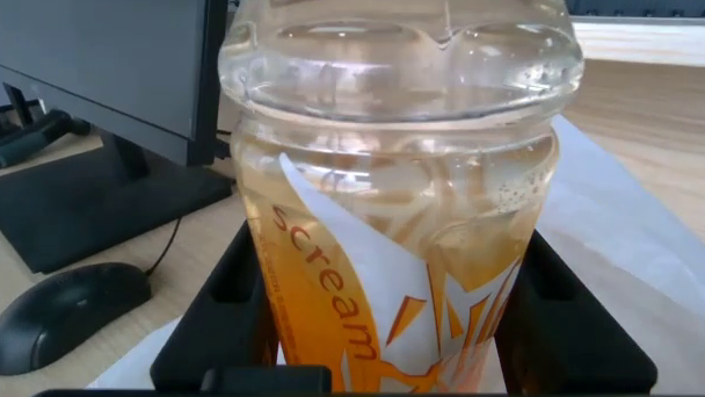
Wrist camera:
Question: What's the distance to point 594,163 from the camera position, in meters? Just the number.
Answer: 0.132

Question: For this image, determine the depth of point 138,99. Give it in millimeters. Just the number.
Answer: 217

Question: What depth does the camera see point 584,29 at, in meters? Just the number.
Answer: 0.210

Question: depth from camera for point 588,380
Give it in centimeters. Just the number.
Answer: 6.2

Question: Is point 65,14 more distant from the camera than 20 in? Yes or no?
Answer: No

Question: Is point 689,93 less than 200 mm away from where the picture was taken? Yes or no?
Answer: No

